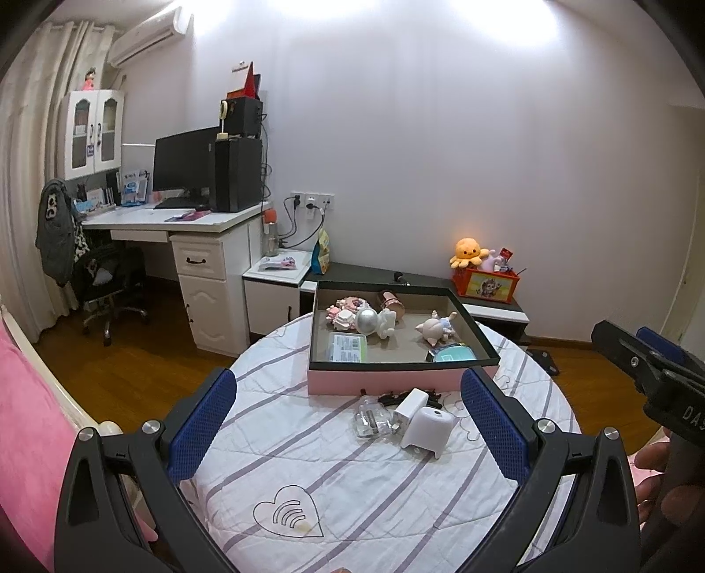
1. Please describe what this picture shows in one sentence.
A two-jawed gripper with blue pads is held before a cloth-covered table bearing an open box of small items, with a desk, a monitor and cabinets in the room behind.
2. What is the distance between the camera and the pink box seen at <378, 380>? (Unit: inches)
Approx. 13.6 inches
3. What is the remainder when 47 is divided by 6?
5
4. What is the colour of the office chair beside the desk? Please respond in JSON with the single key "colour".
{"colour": "black"}
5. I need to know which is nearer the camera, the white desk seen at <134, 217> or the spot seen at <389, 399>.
The spot seen at <389, 399>
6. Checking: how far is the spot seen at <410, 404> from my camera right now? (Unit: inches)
Approx. 12.0 inches
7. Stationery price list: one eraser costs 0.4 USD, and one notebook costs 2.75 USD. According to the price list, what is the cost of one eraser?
0.4 USD
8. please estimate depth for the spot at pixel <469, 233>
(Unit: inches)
Approx. 55.0 inches
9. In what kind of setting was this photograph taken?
An indoor room in a home
